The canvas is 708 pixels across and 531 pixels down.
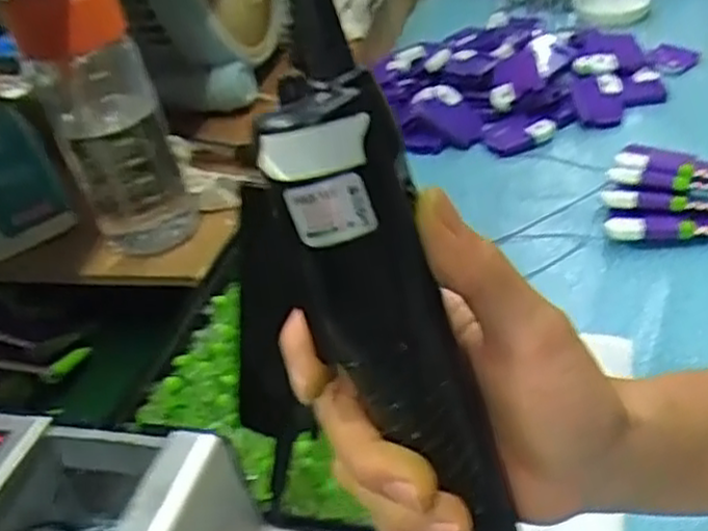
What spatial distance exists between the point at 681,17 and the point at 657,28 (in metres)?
0.061

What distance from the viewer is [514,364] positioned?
224mm

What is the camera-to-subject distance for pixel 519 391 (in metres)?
0.228

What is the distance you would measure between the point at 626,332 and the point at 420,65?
19.44 inches

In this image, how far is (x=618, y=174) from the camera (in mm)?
648

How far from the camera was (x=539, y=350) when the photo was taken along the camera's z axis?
22.1cm

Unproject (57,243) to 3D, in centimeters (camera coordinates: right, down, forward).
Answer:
(-23.7, -1.7, 64.3)

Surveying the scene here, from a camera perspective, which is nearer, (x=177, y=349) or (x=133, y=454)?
(x=133, y=454)

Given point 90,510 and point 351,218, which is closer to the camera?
point 351,218

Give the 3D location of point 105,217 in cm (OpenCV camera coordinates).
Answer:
(-19.5, -3.7, 62.8)

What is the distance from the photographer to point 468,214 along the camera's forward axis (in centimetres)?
67.7

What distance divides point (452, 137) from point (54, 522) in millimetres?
561

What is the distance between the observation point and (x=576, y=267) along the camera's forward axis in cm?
59.3

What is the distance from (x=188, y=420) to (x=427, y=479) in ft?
0.925

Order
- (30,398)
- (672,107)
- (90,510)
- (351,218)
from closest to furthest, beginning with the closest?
(351,218) → (90,510) → (30,398) → (672,107)

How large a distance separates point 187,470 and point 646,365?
0.323 meters

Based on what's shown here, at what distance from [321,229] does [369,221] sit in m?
0.013

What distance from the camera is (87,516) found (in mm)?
369

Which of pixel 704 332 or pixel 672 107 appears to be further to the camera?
pixel 672 107

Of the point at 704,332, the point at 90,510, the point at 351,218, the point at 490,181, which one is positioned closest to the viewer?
the point at 351,218

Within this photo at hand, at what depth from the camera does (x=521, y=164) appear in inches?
29.15

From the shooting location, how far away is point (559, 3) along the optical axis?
121.0 cm

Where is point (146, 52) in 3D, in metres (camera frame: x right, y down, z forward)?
(-0.204, -0.211, 0.794)
